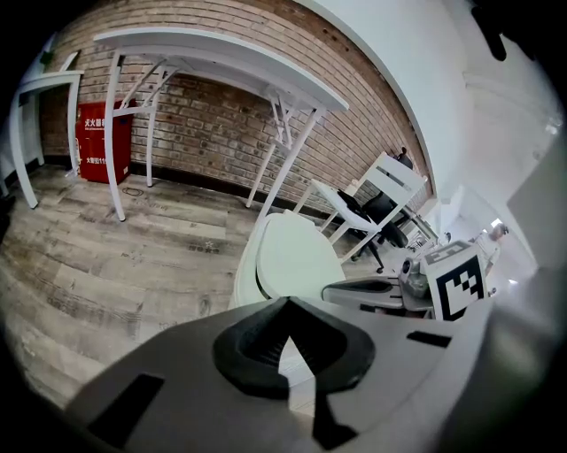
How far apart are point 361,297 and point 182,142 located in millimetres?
1097

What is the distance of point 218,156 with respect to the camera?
78.2 cm

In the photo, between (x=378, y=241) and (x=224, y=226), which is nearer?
(x=224, y=226)

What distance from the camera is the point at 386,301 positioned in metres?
0.106

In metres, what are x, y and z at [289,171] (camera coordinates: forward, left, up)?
(1.003, -0.031, 0.450)

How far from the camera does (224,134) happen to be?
700 millimetres

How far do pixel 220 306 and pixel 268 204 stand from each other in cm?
47.4

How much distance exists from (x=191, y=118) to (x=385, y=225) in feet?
5.355

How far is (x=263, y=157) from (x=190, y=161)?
51.5 cm

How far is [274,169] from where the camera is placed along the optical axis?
962 mm

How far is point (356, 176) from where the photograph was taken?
1.184 metres

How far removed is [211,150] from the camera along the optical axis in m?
0.743

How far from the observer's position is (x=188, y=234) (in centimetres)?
57.8

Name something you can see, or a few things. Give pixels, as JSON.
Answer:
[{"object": "trash bin", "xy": [241, 281]}]

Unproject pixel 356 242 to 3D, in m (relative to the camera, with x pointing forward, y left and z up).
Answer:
(1.471, -0.846, -0.177)

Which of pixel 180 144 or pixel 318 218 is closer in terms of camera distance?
pixel 180 144

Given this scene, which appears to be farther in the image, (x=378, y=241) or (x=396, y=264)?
(x=396, y=264)

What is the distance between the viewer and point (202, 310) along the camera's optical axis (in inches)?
15.48
